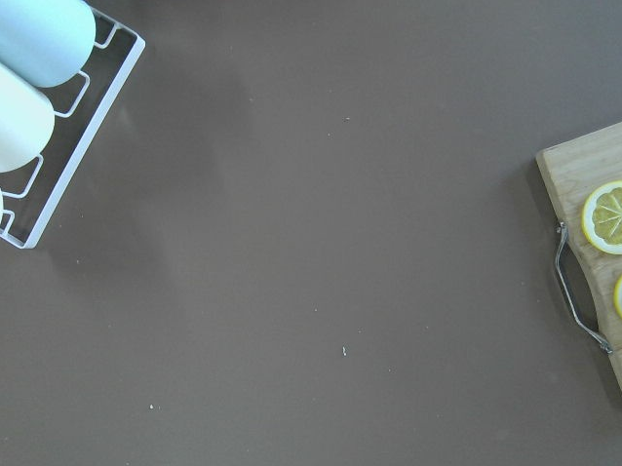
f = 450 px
Checking: how far is the spot at pixel (358, 211) from my camera right now? Measure in mm. Use a full sentence.
The camera is separated from the spot at pixel (358, 211) by 408 mm.
Tell me how far it is between the spot at pixel (335, 334) and the spot at pixel (358, 211). Measure in mm. Use a full sentence.
Measured point to point, the spot at pixel (335, 334) and the spot at pixel (358, 211) are 113 mm apart.
How much distance separates the camera from the spot at pixel (136, 326)? Measure in mm. Use a full sentence.
The scene depth at the spot at pixel (136, 326) is 427 mm.
Find the distance between the spot at pixel (314, 341) and the camera. Measure in mm. Use a full sentence.
The distance between the lens and the spot at pixel (314, 341) is 409 mm.
Range to the spot at pixel (335, 334)? Measure in mm. Use a full sentence.
The range from the camera to the spot at pixel (335, 334) is 407 mm.
How far is the spot at pixel (409, 252) from where the picture was taken? Measure in mm. Use a full sentence.
From the lens, the spot at pixel (409, 252) is about 402 mm away.
How far do you reckon the spot at pixel (426, 118) is from the spot at pixel (13, 450)? Measure in mm. Use a full sentence.
The spot at pixel (426, 118) and the spot at pixel (13, 450) are 504 mm apart.
